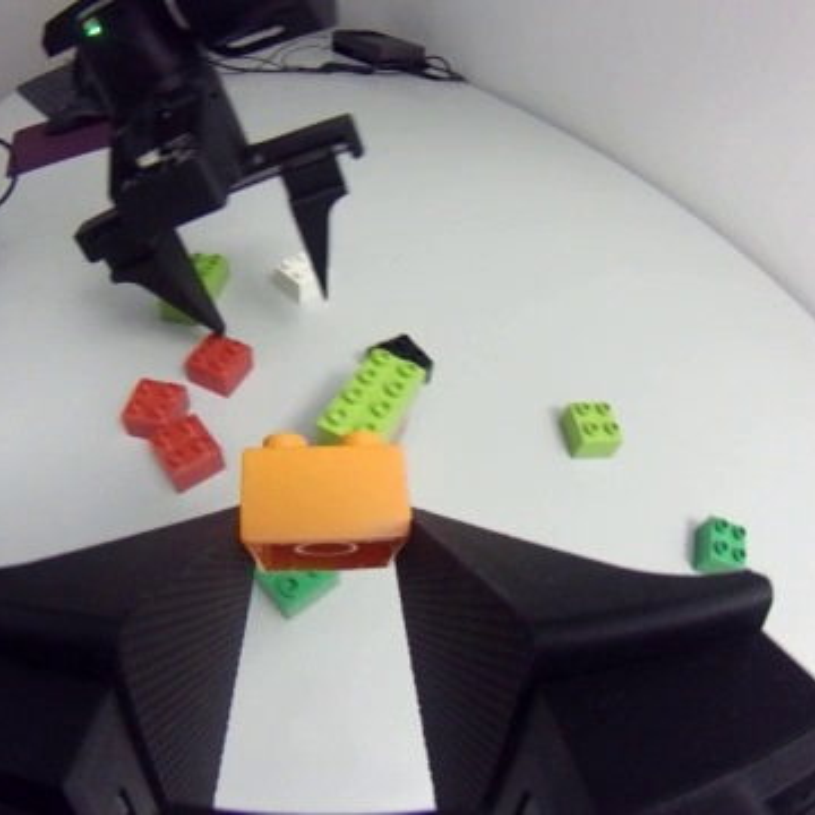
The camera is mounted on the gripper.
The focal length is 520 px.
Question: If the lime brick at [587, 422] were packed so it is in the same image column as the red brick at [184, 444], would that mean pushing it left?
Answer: yes

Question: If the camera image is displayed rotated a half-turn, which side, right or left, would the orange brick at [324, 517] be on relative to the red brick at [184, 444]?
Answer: left

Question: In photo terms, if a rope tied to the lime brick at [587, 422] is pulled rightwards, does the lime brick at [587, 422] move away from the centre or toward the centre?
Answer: away from the centre

